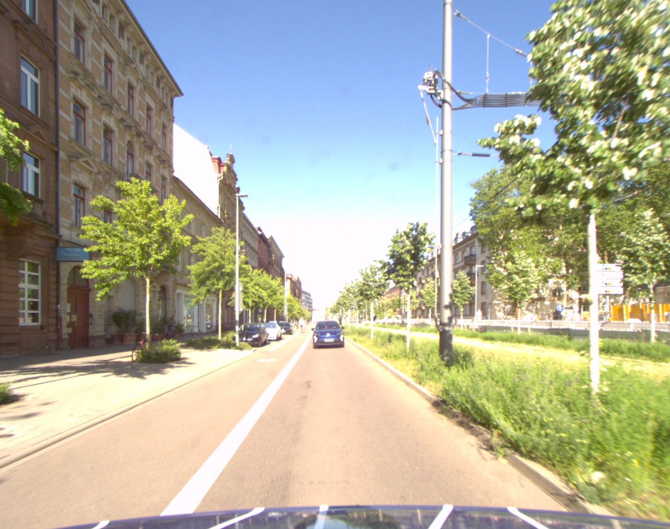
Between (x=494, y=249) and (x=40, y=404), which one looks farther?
(x=494, y=249)

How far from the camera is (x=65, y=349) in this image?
15.4 metres

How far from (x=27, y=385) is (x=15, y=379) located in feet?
3.95

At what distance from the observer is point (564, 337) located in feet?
68.6

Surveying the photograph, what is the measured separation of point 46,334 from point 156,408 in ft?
37.6

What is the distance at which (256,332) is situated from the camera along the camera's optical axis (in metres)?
22.1

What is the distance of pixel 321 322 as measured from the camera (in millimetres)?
21991

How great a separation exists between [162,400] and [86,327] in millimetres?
13095

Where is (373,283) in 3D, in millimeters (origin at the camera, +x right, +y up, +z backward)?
(2488, -1381, -24520)

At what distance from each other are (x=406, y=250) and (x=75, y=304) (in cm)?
1543

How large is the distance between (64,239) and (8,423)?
43.4ft

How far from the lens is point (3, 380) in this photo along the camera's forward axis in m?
8.87

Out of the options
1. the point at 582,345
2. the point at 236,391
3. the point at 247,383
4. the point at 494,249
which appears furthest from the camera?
the point at 494,249

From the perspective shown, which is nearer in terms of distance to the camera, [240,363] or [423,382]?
[423,382]

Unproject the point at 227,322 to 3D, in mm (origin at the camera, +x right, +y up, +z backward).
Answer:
(-13108, -7101, -43484)

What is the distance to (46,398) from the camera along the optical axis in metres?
7.20

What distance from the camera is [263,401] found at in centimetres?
744

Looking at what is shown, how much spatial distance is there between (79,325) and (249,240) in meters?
40.5

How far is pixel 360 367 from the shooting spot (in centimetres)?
1244

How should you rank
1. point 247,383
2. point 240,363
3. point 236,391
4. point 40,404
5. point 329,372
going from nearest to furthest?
1. point 40,404
2. point 236,391
3. point 247,383
4. point 329,372
5. point 240,363

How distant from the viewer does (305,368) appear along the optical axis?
12.3 meters

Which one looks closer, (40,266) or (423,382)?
(423,382)

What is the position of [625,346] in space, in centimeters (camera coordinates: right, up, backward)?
(1153, -330, -1456)
